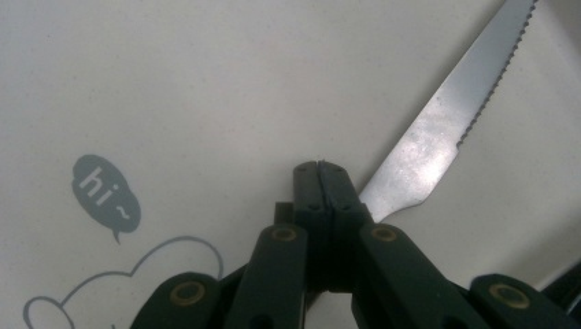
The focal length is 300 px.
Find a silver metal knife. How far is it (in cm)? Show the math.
Pixel: (409, 174)
Opposite edges: (433, 94), (471, 123)
Apparent span = √((471 - 433)² + (123 - 94)²) = 48 px
Real span ≈ 1.9 cm
Distance from the camera = focal length · real span / apparent span = 300 · 1.9 / 48 = 11.9 cm
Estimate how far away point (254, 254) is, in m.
0.063
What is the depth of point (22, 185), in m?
0.108
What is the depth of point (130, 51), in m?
0.109
